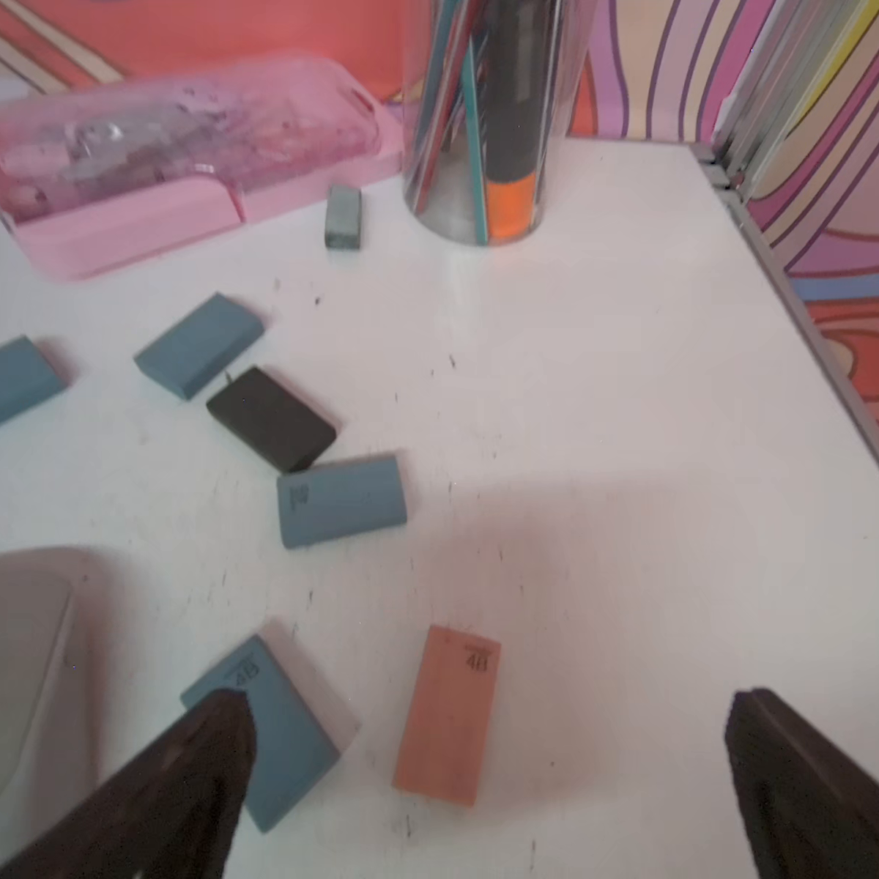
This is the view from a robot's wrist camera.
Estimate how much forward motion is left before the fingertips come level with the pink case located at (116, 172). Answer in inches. Looks like 8.2 inches.
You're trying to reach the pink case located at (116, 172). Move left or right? I'm going with left.
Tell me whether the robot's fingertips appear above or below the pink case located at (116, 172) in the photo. The robot's fingertips appear below the pink case located at (116, 172) in the photo.
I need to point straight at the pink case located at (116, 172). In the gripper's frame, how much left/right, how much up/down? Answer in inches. It's 7.6 inches to the left and 3.5 inches up.
